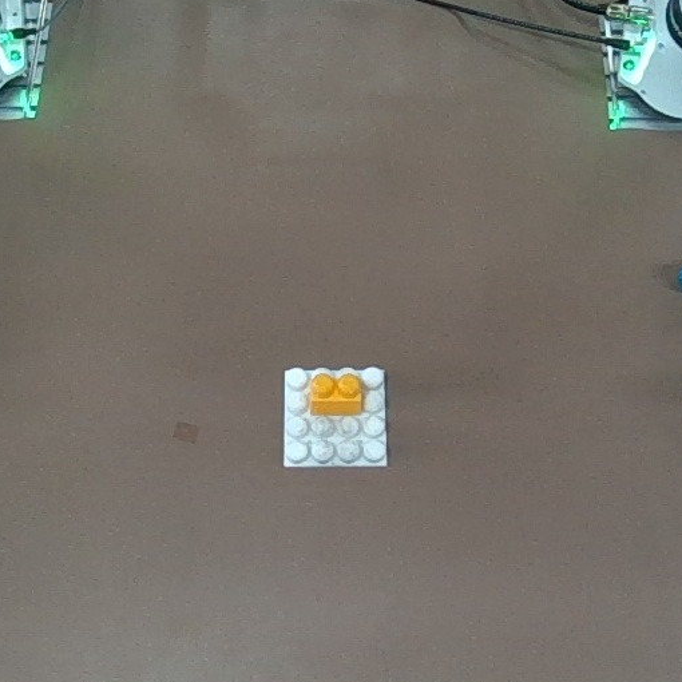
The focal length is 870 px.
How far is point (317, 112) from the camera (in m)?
1.26
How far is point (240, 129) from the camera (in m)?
1.25
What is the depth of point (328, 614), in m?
1.04
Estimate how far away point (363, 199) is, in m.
1.22
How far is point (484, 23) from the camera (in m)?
1.31
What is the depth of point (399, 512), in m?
1.08
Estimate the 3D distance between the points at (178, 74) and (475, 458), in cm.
71.0
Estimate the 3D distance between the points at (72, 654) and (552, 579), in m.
0.58
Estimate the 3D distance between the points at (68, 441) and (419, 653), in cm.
50.6
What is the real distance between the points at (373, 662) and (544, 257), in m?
0.59
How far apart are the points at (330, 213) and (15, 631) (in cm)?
68.0
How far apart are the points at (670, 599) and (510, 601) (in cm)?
19.0
